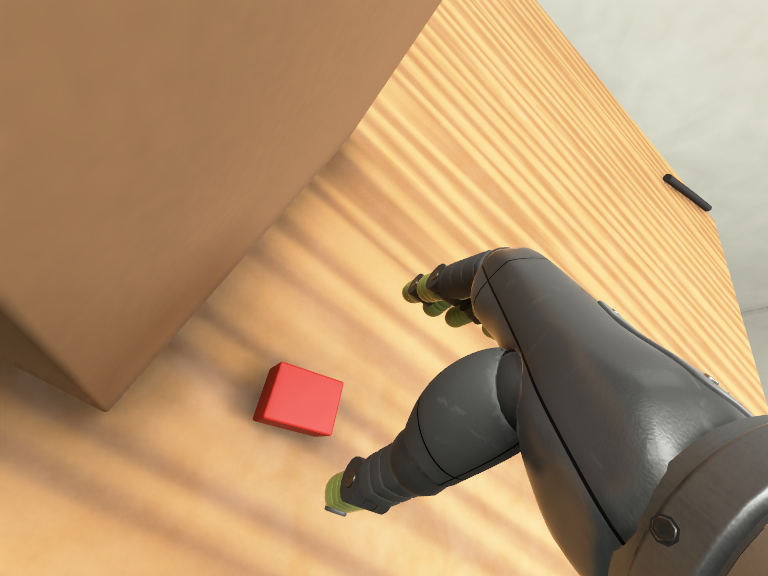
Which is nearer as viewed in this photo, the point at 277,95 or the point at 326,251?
the point at 277,95

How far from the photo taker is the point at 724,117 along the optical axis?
2533 mm

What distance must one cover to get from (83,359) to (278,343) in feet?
0.610

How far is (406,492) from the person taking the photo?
120mm

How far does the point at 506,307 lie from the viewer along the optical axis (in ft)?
0.354

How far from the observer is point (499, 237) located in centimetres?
51.4

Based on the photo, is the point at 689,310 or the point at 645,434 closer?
the point at 645,434

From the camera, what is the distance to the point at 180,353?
0.808 feet

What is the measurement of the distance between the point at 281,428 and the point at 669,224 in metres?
1.199

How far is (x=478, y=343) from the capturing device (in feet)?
1.351

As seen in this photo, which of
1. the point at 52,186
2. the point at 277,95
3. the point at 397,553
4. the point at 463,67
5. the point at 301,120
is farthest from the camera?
the point at 463,67

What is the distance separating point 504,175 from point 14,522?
0.641m

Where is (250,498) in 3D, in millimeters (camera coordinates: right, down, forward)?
(-90, 142, 239)

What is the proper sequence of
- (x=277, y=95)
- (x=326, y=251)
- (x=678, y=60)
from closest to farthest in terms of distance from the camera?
(x=277, y=95) → (x=326, y=251) → (x=678, y=60)

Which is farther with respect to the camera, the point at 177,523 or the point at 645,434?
the point at 177,523

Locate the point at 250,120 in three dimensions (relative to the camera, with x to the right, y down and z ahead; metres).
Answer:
(-0.033, -0.042, 0.088)

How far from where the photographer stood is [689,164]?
282.6 centimetres

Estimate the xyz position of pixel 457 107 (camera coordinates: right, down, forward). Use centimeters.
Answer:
(12.1, -29.8, 58.2)

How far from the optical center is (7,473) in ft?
0.607

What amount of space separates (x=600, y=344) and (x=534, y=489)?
3.6 centimetres

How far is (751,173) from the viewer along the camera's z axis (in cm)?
271.8

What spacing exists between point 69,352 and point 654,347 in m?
0.140

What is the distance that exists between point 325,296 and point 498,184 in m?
0.381
